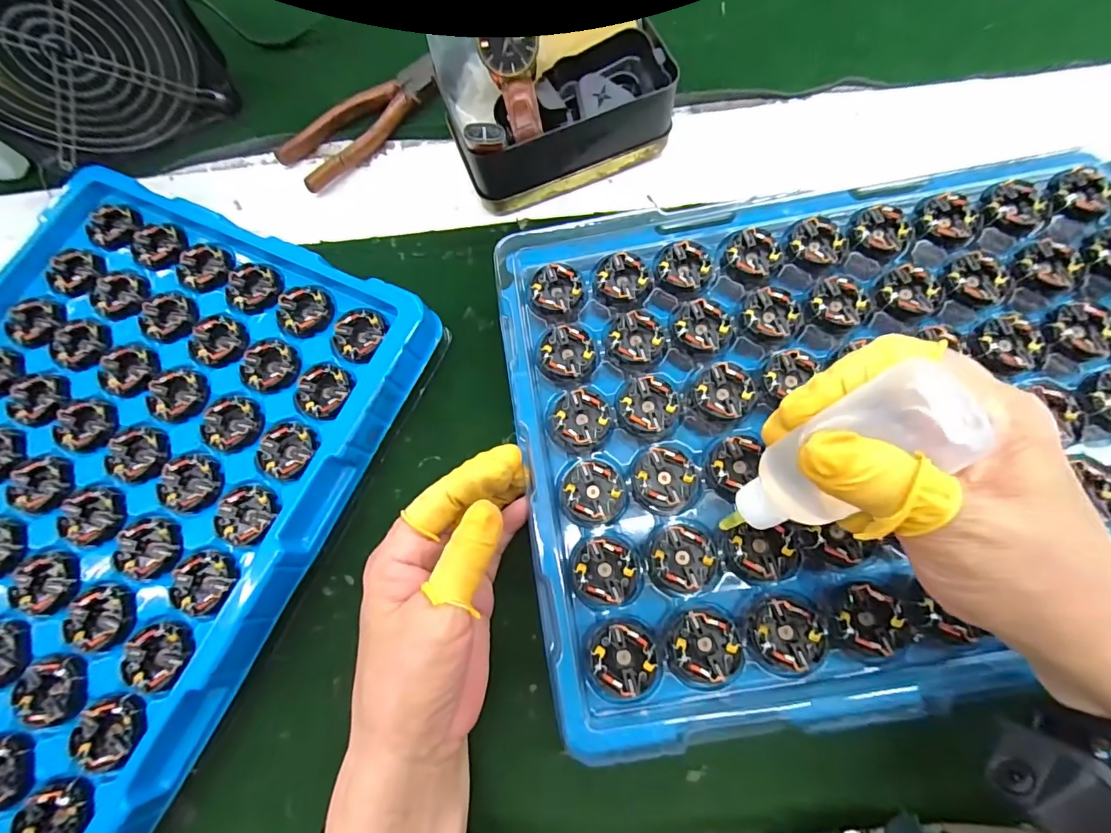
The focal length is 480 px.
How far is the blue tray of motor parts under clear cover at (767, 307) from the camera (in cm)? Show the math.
Endpoints: (530, 501), (1110, 419)
Actual span ≈ 30.5 cm
Span in the image = √((1110 - 530)² + (501 - 419)²) = 586 px
Depth = focal length · actual span / span in the image = 480 · 30.5 / 586 = 25.0 cm
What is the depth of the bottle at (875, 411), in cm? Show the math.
Endpoints: (720, 523), (989, 413)
Actual span ≈ 11.0 cm
Span in the image = √((989 - 720)² + (523 - 413)²) = 291 px
Depth = focal length · actual span / span in the image = 480 · 11.0 / 291 = 18.1 cm
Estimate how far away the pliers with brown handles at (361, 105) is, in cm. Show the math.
Endpoints: (283, 164), (429, 55)
Actual span ≈ 13.8 cm
Span in the image = √((429 - 283)² + (164 - 55)²) = 182 px
Depth = focal length · actual span / span in the image = 480 · 13.8 / 182 = 36.4 cm
